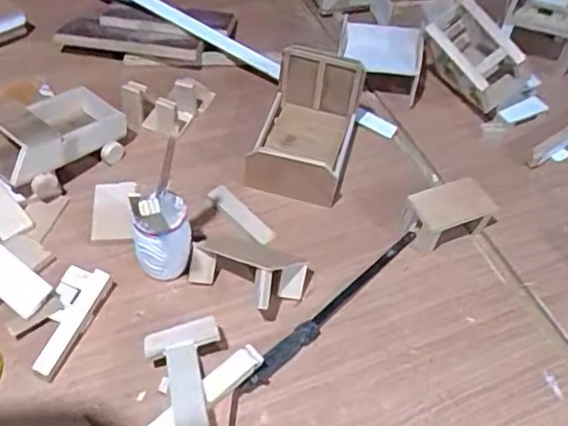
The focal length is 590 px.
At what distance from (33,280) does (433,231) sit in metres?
0.476

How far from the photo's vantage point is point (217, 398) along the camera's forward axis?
0.576 m

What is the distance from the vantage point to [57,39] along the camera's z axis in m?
0.895

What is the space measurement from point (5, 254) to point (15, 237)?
0.027m

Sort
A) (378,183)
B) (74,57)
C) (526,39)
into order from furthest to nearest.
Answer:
(526,39)
(74,57)
(378,183)

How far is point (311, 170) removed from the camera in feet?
2.427

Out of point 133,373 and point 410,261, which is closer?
point 133,373

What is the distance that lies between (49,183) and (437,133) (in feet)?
1.804

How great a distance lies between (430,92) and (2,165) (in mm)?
635

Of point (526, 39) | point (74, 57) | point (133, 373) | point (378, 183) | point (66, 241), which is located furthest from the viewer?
point (526, 39)

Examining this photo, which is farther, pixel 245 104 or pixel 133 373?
pixel 245 104

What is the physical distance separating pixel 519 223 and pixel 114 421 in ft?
1.825

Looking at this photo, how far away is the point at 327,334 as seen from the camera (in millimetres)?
671

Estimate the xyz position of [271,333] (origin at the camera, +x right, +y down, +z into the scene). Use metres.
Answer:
(-0.014, 0.134, 0.654)

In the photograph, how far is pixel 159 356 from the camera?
1.992 feet

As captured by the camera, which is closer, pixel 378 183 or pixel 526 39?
pixel 378 183

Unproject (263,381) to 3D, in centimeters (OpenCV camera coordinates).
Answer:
(-2.2, 17.7, 62.1)

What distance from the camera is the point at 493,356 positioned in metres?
0.665

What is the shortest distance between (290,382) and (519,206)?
402 mm

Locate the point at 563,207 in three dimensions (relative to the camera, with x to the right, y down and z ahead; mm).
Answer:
(381, -8, 808)

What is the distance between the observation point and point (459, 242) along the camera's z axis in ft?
2.493

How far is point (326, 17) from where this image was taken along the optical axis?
1.062 meters

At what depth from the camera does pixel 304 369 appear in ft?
2.092
